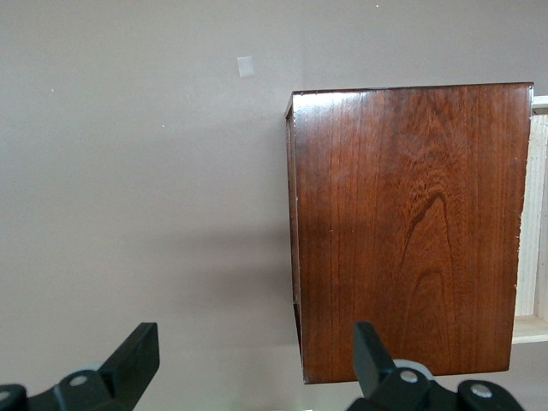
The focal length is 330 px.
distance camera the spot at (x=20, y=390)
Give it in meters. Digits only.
0.104
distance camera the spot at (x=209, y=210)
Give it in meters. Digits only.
0.572
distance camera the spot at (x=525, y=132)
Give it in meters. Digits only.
0.356
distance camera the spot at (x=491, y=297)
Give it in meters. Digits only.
0.389
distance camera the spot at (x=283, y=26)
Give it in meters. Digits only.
0.524
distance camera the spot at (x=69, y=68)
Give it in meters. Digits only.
0.525
